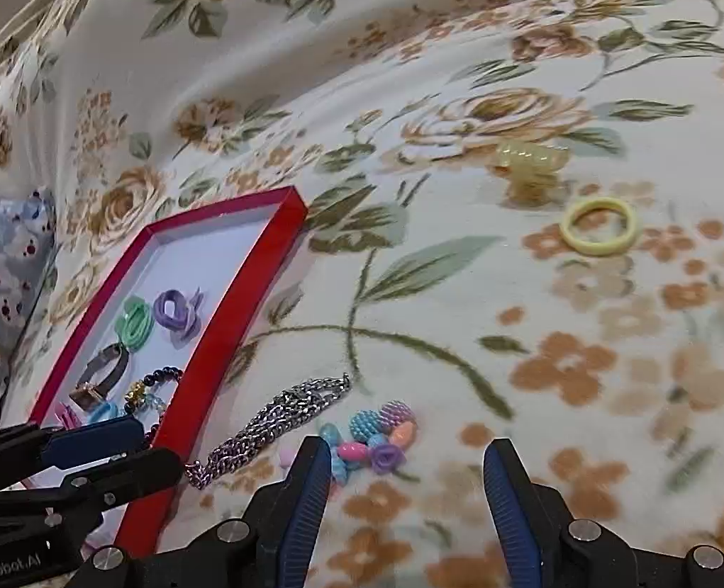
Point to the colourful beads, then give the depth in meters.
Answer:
[376, 438], 0.167 meters

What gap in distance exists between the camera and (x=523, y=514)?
0.077 m

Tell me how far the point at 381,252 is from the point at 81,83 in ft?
2.043

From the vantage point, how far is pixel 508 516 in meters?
0.085

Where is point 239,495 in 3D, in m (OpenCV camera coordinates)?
(-0.061, 0.095, 0.189)

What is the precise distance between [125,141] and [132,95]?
2.84 inches

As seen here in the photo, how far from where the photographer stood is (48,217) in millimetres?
679

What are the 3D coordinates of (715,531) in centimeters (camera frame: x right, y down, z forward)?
(10.3, 6.8, 8.2)

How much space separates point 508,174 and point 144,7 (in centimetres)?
58.2

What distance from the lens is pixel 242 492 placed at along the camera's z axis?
0.620ft

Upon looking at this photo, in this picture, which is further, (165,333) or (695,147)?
(165,333)

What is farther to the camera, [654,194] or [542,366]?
[654,194]

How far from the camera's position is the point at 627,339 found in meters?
0.149

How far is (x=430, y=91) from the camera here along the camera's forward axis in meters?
0.386

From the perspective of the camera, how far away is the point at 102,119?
55.8 cm

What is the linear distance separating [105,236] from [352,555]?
0.647 meters

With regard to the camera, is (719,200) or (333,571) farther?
(719,200)

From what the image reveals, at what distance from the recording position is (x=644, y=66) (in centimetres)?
27.0
